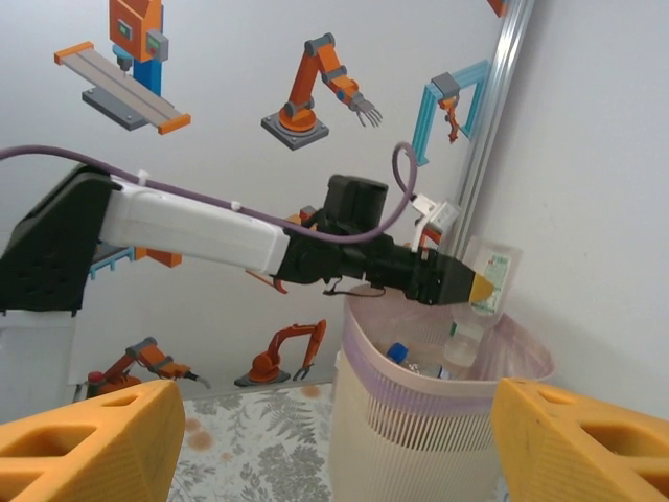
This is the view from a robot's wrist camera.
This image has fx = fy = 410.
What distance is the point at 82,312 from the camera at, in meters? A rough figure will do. 0.70 m.
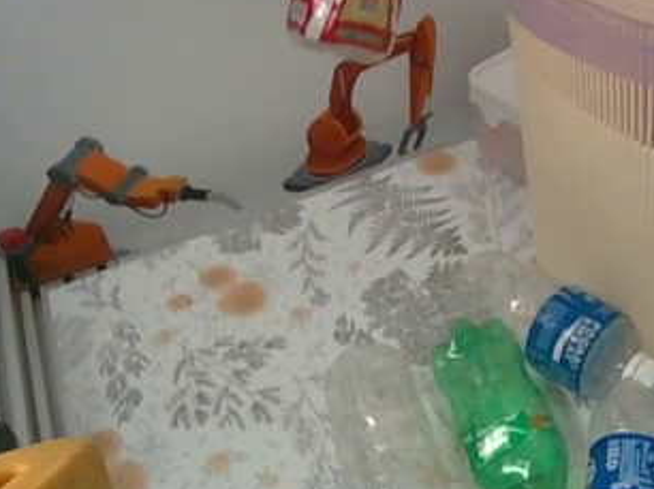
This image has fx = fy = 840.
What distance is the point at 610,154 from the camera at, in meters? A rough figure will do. 0.49 m.
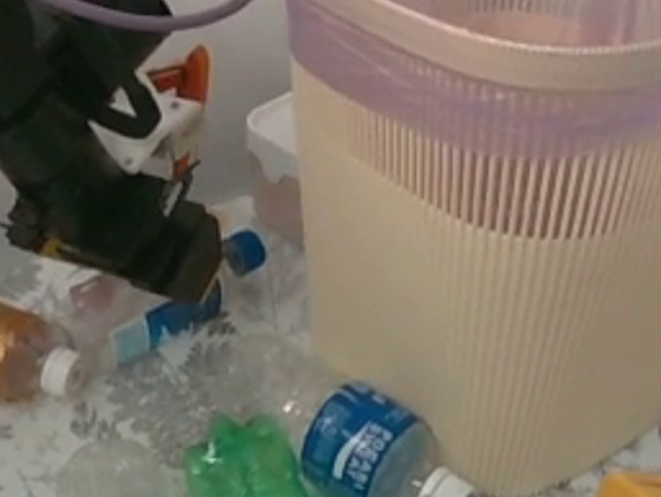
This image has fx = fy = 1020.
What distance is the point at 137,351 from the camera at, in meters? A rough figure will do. 0.69 m.
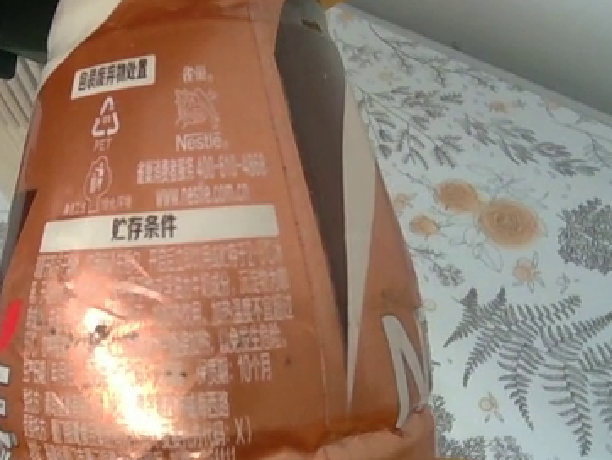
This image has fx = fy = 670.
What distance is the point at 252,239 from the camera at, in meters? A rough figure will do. 0.07 m.
